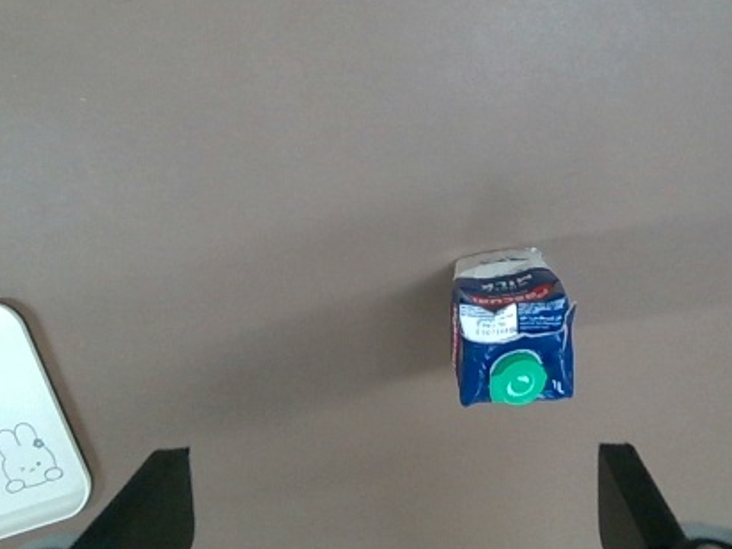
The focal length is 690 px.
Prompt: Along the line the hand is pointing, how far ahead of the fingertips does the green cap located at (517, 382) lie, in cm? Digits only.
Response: 23.7

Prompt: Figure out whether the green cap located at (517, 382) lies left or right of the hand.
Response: right

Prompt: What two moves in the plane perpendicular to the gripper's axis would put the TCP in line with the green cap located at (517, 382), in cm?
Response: right: 5.9, down: 7.2

